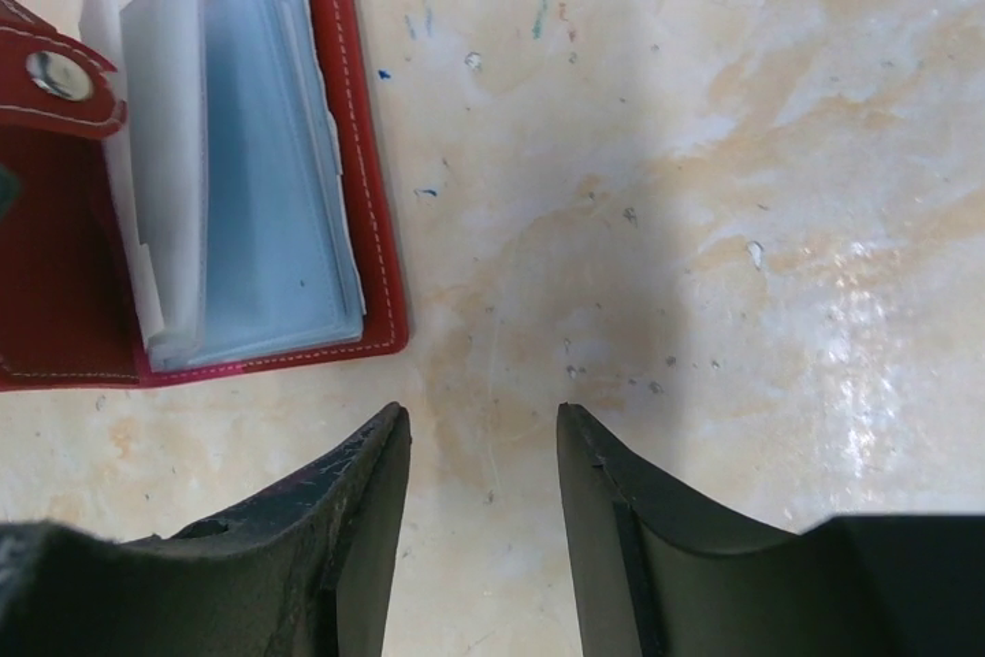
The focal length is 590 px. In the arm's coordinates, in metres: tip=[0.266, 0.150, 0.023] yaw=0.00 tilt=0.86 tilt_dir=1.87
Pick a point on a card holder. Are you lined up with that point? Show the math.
Card holder: at (44, 294)
Spot straight below the gripper: (500, 405)
Error right in the image ≈ -0.078 m
Error up in the image ≈ 0.029 m
Image right, in the arm's axes = (cos(yaw), sin(yaw)) = (cos(0.00), sin(0.00)) = (1.000, 0.000)
Image up, in the arm's axes = (-sin(yaw), cos(yaw)) = (0.000, 1.000)
Move = error right * image right + error up * image up = -0.078 * (1.000, 0.000) + 0.029 * (0.000, 1.000) = (-0.078, 0.029) m
Goal = tip + move = (0.266, 0.150) + (-0.078, 0.029) = (0.188, 0.179) m
Distance to move = sqrt((-0.078)^2 + 0.029^2) = 0.083 m
Lined up (within 0.02 m)? 0.083 >= 0.02, so no
